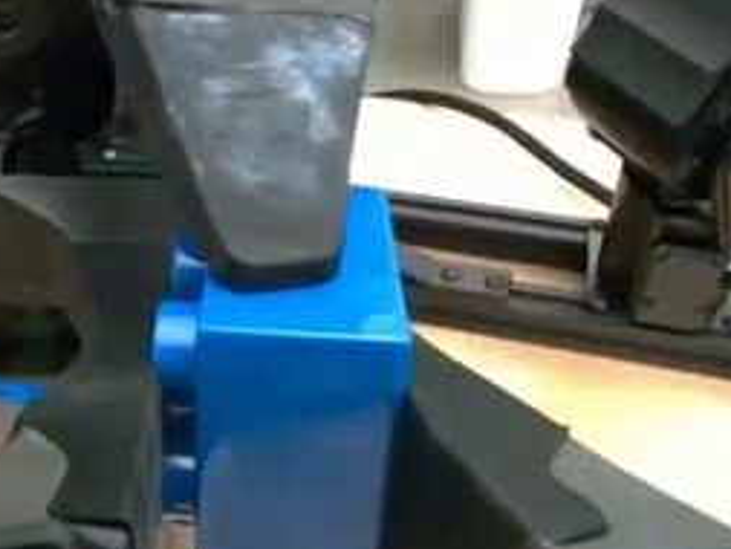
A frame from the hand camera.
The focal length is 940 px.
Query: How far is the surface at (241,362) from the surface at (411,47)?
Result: ~2.157 meters
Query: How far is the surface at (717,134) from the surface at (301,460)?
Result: ~0.315 meters
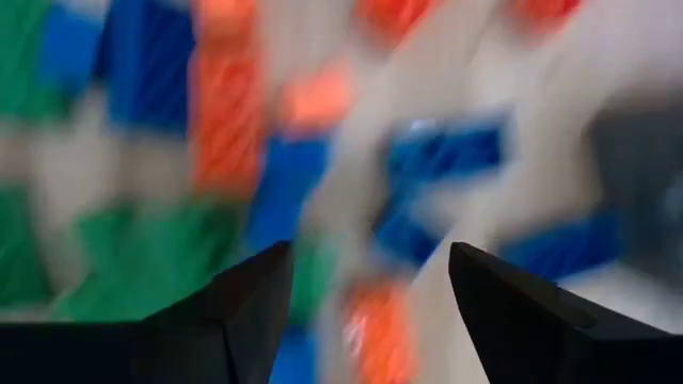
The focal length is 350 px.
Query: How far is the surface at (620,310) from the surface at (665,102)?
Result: ~0.141 meters
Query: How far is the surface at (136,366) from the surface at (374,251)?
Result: ~0.177 meters
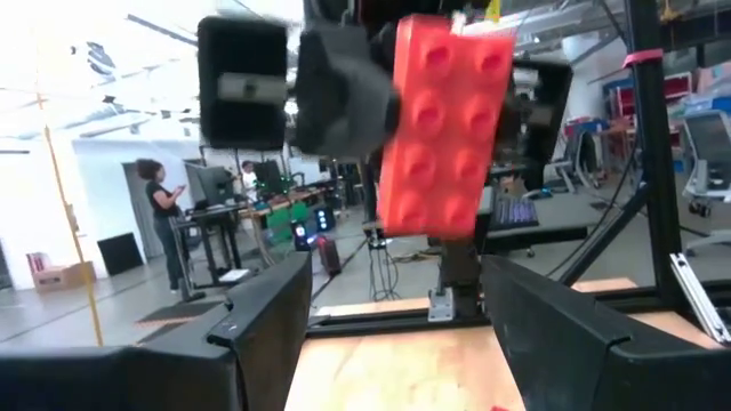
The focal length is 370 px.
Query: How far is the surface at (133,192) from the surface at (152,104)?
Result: ~1.478 meters
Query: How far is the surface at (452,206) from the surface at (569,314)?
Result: ~0.062 meters
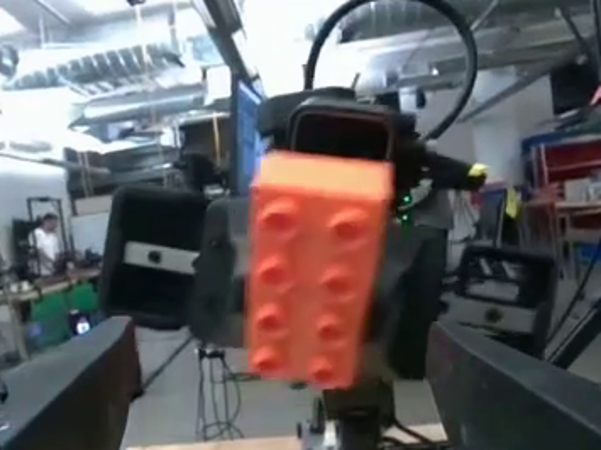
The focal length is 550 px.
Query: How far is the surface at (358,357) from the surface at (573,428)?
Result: ~0.086 meters
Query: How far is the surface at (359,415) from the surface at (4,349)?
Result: ~4.169 meters
